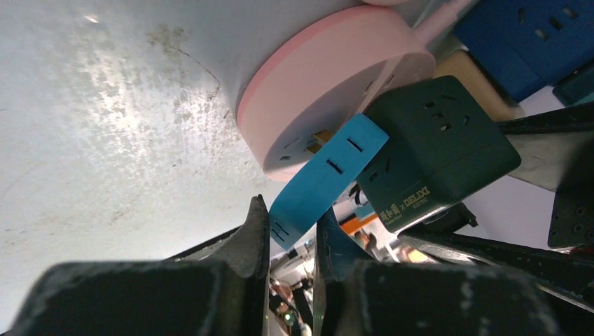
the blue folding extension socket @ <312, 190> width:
0.017 m
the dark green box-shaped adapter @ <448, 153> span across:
0.066 m
